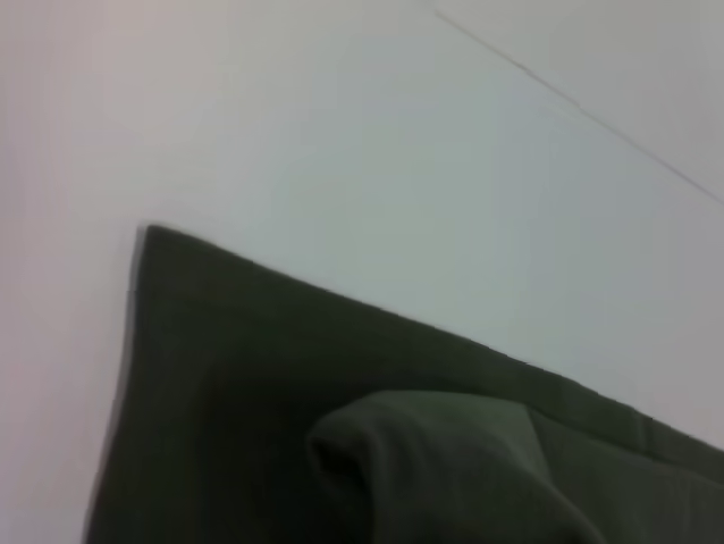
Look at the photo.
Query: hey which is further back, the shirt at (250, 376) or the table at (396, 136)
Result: the table
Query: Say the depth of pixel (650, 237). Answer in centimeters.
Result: 41.0 cm
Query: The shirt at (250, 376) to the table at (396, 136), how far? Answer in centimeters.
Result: 13.4 cm
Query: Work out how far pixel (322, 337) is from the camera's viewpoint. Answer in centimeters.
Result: 24.8 cm
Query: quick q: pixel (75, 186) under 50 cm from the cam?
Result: yes
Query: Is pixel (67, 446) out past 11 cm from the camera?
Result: yes
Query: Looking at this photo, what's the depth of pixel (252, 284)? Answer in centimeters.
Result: 23.7 cm
